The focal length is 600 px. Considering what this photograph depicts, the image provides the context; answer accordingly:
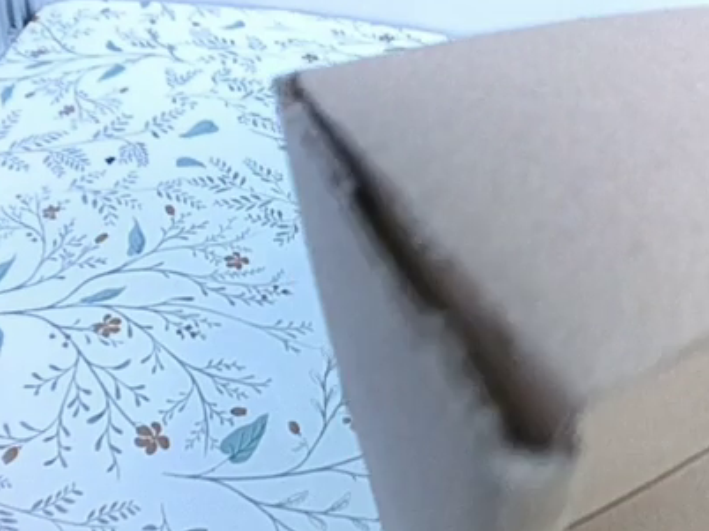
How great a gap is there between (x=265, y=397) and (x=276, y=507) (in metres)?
0.062

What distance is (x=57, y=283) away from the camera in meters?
0.346

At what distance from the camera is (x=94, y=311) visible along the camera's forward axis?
0.338 meters

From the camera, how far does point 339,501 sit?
0.948 ft

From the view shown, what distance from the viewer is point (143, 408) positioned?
30.5cm

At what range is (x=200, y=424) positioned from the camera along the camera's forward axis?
1.001 feet

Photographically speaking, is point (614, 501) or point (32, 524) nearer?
point (614, 501)

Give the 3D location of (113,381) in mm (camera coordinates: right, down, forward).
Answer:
(-134, 62, 312)

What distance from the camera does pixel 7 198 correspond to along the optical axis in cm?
38.2

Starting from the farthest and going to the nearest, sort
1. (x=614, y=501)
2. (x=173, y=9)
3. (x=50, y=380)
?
(x=173, y=9), (x=50, y=380), (x=614, y=501)

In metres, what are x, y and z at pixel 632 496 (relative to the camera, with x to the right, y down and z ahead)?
(0.104, 0.088, 0.199)

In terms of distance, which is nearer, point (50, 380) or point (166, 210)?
point (50, 380)

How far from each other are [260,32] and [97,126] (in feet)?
0.642

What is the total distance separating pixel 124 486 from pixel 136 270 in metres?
0.137

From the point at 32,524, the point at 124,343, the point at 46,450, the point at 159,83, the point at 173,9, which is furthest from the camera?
the point at 173,9

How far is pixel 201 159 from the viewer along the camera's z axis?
0.430 meters

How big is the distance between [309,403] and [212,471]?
6.6 centimetres

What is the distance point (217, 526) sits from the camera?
27.2 cm

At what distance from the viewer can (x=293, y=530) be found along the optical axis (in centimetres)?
27.6

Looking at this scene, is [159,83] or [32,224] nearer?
[32,224]

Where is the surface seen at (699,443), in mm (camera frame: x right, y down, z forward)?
(134, 70, 201)

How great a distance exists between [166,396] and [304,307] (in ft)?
0.324

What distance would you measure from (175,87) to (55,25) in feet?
0.597
